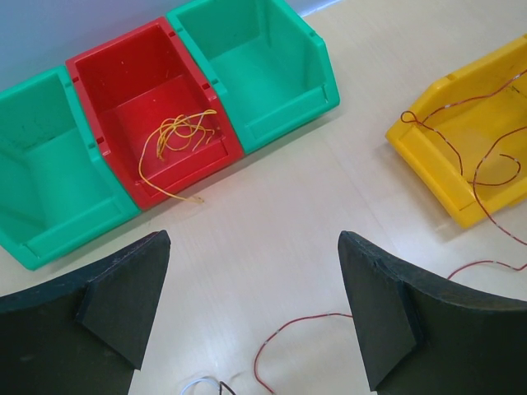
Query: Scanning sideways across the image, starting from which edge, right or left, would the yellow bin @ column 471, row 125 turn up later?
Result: left
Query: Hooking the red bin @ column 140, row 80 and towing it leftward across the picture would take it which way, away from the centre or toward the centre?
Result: away from the centre
